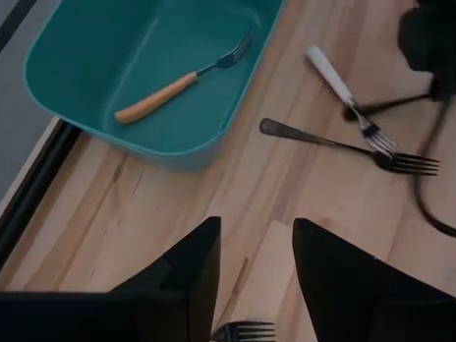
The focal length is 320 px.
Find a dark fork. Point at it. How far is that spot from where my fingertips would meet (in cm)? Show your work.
Where the fingertips would meet: at (263, 235), depth: about 11.0 cm
Dark fork: at (407, 163), depth: about 37.7 cm
Ahead = object depth - fingertip depth = 37.7 - 11.0 = 26.7 cm
Right of the fingertips: about 19.6 cm
Down from the fingertips: about -3.9 cm
Distance = sqrt(ahead^2 + right^2 + down^2) = sqrt(26.7^2 + 19.6^2 + (-3.9)^2) = 33.4 cm
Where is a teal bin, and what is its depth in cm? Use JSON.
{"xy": [117, 47], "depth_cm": 37.6}
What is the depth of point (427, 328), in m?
0.045
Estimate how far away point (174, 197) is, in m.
0.365
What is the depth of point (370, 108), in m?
0.395
